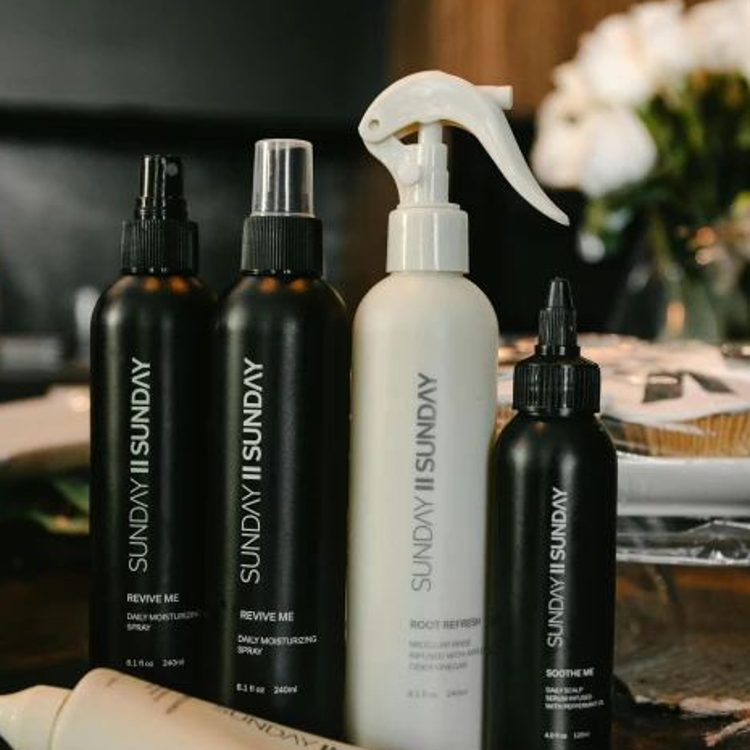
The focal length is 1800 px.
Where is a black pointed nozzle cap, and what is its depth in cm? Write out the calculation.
Location: (557, 363)
Opposite edges: (555, 413), (558, 276)
Span in pixels = √((558 − 555)² + (413 − 276)²) = 137 px
True span ≈ 4.6 cm
Depth = focal length × true span ÷ span in pixels = 1800 × 4.6 ÷ 137 = 60.4 cm
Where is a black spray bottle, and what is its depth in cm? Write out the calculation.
Location: (279, 465)
Opposite edges: (279, 141), (279, 721)
Span in pixels = 721 − 141 = 580 px
True span ≈ 20.0 cm
Depth = focal length × true span ÷ span in pixels = 1800 × 20.0 ÷ 580 = 62.1 cm
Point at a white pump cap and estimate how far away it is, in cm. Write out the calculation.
Location: (429, 163)
Opposite edges: (437, 270), (442, 73)
Span in pixels = √((442 − 437)² + (270 − 73)²) = 197 px
True span ≈ 6.9 cm
Depth = focal length × true span ÷ span in pixels = 1800 × 6.9 ÷ 197 = 63.0 cm
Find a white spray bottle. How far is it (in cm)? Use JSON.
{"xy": [425, 434], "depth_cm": 61.4}
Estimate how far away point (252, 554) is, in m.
0.617
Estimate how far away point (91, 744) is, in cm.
56.9
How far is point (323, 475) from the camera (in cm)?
62.2
